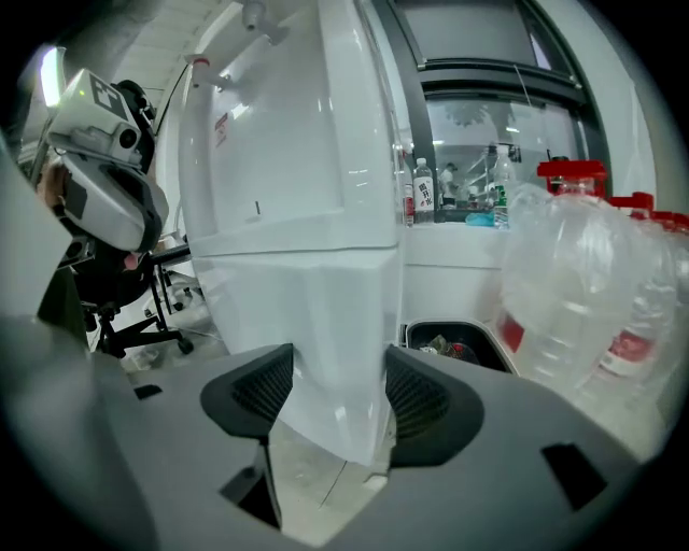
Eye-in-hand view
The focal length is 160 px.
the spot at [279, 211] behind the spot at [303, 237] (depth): 4.0 centimetres.
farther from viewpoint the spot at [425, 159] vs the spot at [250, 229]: The spot at [425, 159].
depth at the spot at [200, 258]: 16.6 centimetres.
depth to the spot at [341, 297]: 7.4 centimetres.
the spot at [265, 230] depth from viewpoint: 11.4 centimetres.
